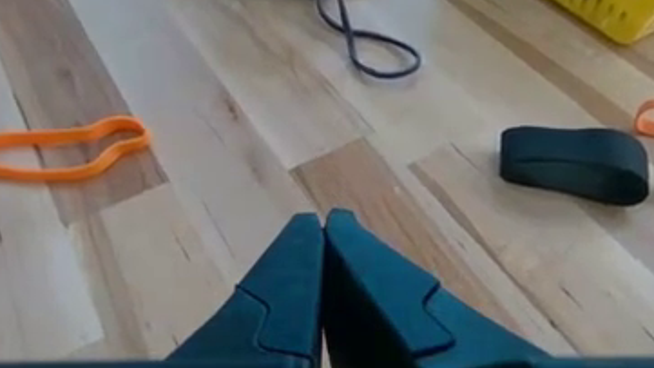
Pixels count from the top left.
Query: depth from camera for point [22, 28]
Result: 28.4 cm.
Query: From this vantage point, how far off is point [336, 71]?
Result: 27.9 cm.
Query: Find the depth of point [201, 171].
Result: 23.7 cm.
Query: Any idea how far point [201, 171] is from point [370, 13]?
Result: 13.3 cm.
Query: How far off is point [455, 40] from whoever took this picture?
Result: 29.9 cm.
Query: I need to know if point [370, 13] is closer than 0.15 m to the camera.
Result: No.
